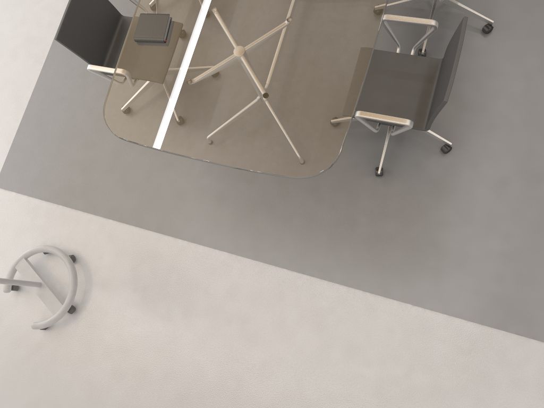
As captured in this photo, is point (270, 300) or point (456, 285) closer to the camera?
point (456, 285)

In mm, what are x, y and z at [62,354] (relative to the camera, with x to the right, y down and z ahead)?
(-1360, 974, 3056)

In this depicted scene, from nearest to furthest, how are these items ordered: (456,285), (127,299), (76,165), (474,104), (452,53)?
(452,53) < (456,285) < (474,104) < (127,299) < (76,165)

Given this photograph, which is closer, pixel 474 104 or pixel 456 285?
pixel 456 285

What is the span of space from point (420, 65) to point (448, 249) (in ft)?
3.39

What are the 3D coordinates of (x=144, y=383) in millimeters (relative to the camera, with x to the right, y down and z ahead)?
(-781, 1103, 2891)

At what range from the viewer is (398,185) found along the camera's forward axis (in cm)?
282

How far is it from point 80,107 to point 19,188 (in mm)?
735

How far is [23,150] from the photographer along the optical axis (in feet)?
11.5

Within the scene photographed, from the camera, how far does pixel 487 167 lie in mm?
2729

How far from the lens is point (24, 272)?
10.3 feet

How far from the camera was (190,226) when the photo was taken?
3057 millimetres

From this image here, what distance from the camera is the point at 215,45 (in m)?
2.48

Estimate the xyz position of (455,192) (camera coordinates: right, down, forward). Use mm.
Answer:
(1064, -69, 2738)

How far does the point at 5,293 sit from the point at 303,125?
2.44 meters

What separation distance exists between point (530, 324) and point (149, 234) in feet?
7.57

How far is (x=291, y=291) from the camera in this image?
2.82 metres

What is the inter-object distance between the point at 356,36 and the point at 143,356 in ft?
7.34

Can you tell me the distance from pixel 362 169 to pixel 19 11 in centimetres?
309

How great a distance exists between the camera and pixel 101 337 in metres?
3.02

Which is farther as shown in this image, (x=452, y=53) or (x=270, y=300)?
(x=270, y=300)

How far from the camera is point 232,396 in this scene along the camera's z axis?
2757 mm

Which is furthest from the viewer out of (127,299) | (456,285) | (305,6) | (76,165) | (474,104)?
(76,165)
